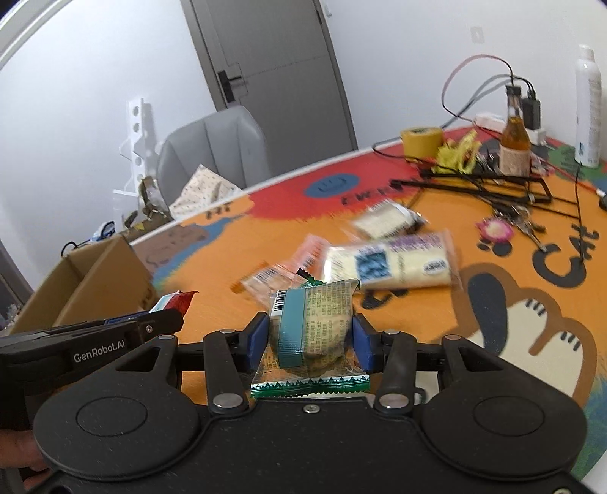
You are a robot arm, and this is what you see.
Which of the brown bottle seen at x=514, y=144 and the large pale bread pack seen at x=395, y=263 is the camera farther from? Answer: The brown bottle
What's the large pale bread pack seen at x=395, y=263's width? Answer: Around 4.5 centimeters
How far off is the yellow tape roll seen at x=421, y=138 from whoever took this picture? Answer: Around 44.1 centimeters
